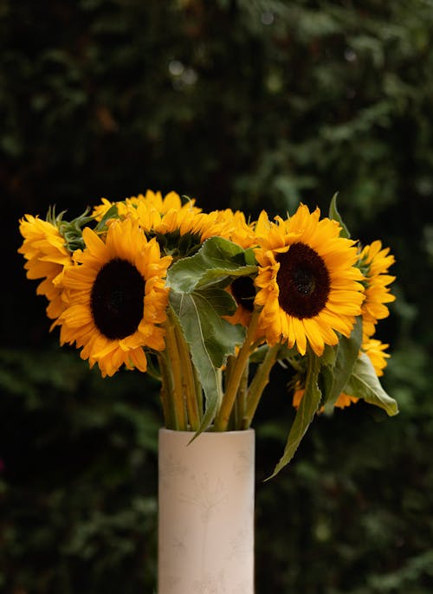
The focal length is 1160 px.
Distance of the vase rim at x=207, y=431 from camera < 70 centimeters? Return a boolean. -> False
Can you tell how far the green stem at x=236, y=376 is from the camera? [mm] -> Somewhere near 1175 millimeters.
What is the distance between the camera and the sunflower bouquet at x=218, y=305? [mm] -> Maybe 1135 millimeters.
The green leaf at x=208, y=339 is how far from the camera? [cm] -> Around 111.2 centimeters.
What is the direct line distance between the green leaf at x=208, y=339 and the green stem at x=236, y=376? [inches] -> The distance is about 3.1 inches.
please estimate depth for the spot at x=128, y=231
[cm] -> The camera is 111.2 centimeters from the spot at x=128, y=231.
